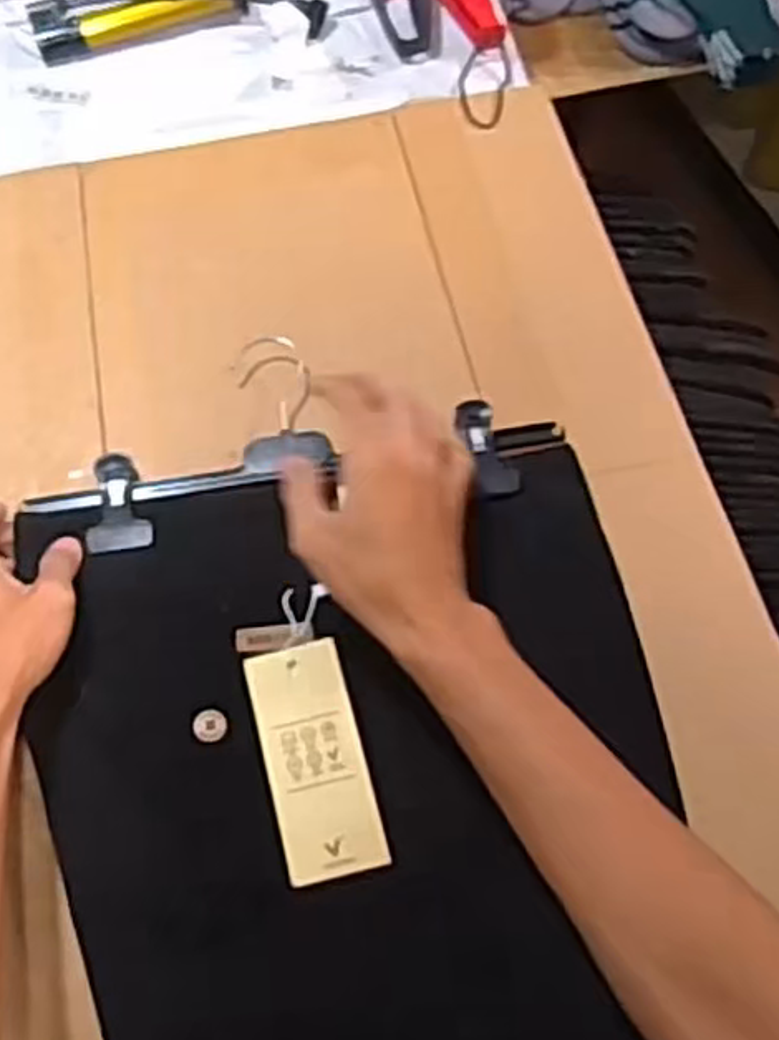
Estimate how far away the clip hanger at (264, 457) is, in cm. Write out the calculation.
Opposite edges: (18, 508), (564, 430)
True span ≈ 35.8 cm
Span in the image = √((564 - 18)² + (508 - 430)²) = 552 px
Focal length ≈ 1060 px
Depth = focal length · true span / span in the image = 1060 · 35.8 / 552 = 68.7 cm
